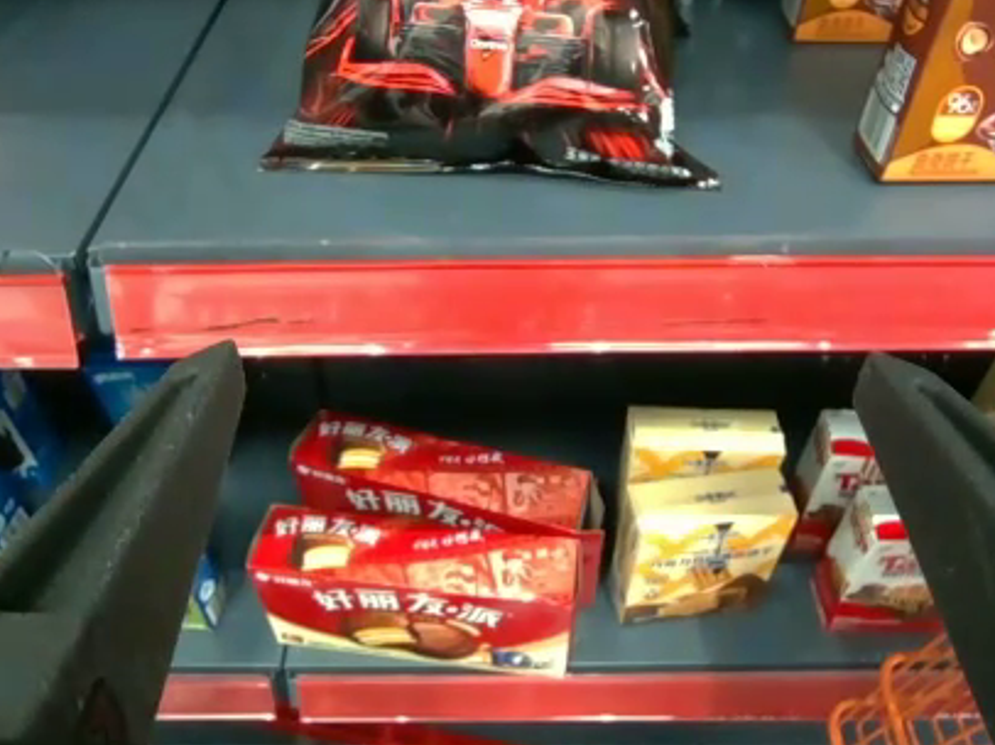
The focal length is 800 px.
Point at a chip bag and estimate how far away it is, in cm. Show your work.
Pixel: (488, 62)
Opposite edges: (305, 55), (669, 71)
Span in the image = sqrt((669 - 305)**2 + (71 - 55)**2) = 364 px
Actual span ~ 16.7 cm
Distance = focal length * actual span / span in the image = 800 * 16.7 / 364 = 36.7 cm
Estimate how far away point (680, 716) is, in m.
0.70
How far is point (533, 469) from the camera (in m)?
0.67
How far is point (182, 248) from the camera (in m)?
0.35
